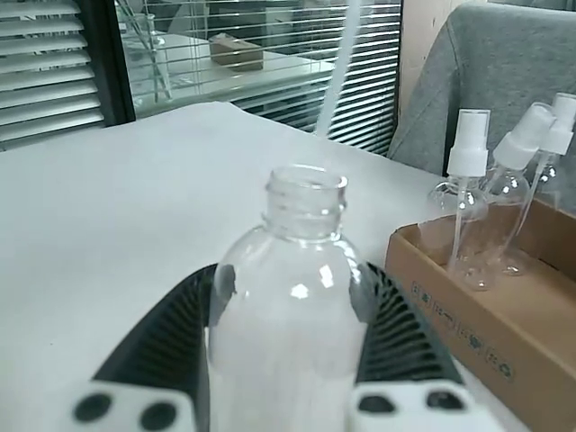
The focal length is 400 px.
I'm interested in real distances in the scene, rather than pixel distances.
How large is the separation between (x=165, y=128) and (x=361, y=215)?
14.09 inches

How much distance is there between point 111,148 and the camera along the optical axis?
558 mm

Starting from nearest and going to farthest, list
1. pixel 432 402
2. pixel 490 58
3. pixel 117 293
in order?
pixel 432 402 → pixel 117 293 → pixel 490 58

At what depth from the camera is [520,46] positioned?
0.404 metres

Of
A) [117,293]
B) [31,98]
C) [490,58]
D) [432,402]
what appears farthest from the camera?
[31,98]

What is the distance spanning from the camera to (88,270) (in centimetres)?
33.9

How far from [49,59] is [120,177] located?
0.286 m

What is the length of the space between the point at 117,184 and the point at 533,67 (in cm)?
45.9

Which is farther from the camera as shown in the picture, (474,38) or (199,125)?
(199,125)

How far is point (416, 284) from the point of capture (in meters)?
0.314

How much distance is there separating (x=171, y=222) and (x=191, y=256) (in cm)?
6.3

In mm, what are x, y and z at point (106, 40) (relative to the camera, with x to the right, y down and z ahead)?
(-305, -286, 661)

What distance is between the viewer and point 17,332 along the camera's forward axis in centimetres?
28.5

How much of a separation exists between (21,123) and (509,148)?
0.642 meters

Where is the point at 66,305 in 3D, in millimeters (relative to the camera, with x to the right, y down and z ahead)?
(-171, 67, 305)

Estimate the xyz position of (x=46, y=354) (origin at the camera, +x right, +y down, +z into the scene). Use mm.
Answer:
(-165, 91, 269)

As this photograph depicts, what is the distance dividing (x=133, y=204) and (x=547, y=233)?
1.336 feet

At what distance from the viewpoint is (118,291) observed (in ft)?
1.040

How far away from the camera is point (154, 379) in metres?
0.081

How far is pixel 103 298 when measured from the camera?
0.311 m

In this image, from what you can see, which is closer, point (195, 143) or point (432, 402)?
point (432, 402)

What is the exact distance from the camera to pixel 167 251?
36.0cm
